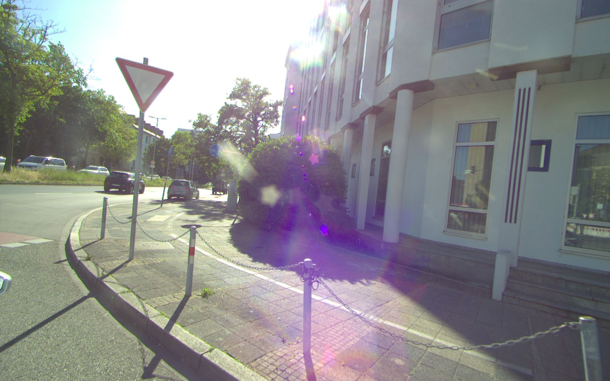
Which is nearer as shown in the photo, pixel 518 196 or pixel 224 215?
pixel 518 196

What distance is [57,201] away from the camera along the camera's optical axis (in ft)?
45.2

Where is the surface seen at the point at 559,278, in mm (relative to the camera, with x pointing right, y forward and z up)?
(4840, 6000, -1469)

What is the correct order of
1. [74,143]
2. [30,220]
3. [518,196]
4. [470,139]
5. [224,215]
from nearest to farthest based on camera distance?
[518,196] → [470,139] → [30,220] → [224,215] → [74,143]

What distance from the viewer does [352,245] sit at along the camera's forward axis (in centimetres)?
839

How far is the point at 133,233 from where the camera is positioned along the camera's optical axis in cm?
796

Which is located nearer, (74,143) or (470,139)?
(470,139)

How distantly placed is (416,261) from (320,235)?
3.11 meters

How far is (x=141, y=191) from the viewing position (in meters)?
24.9

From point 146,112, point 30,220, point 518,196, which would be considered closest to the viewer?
point 146,112

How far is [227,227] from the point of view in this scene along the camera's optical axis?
34.5 ft

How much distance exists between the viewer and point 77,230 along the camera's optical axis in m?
7.99

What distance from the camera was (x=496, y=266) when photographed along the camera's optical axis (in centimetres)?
574

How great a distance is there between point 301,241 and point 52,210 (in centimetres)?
928

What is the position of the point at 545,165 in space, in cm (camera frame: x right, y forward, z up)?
(505, 664, 67)

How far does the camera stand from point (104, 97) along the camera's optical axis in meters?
57.7

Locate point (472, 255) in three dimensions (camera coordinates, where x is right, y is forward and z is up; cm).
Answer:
(363, 686, -119)

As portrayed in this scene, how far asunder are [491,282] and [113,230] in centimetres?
899

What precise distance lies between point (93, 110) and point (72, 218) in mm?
54577

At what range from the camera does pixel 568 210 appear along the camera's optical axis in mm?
6400

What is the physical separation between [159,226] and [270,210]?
3.50m

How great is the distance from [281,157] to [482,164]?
18.0 ft
